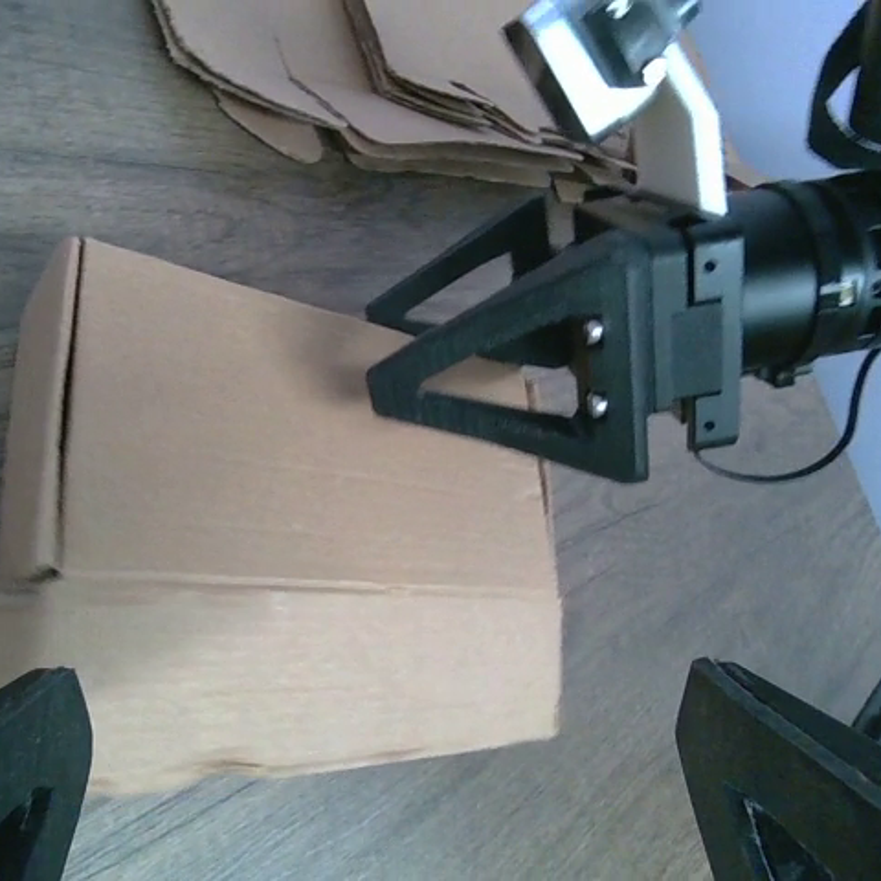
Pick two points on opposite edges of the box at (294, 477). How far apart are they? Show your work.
Physical span ≈ 13.8 cm
Edges: (207, 774), (343, 316)
Apparent span = √((343 − 207)² + (774 − 316)²) = 478 px
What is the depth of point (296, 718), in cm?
18.8
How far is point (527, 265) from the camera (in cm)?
26.9
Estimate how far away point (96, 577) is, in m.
0.161
